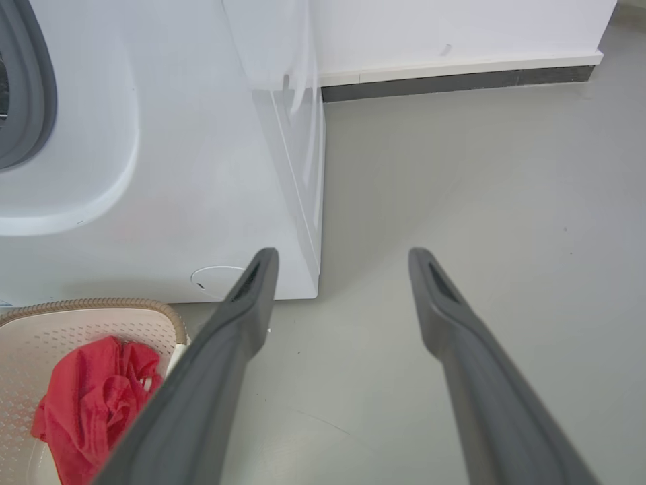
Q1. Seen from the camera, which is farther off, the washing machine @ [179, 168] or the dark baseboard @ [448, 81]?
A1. the dark baseboard

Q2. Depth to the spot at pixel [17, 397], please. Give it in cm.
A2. approximately 45.9 centimeters

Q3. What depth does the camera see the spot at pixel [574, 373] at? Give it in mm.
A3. approximately 434 millimeters

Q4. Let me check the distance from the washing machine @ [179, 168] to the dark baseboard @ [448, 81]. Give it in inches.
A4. approximately 29.9 inches

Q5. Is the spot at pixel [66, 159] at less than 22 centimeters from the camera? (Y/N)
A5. N

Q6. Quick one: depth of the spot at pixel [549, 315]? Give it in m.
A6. approximately 0.482 meters

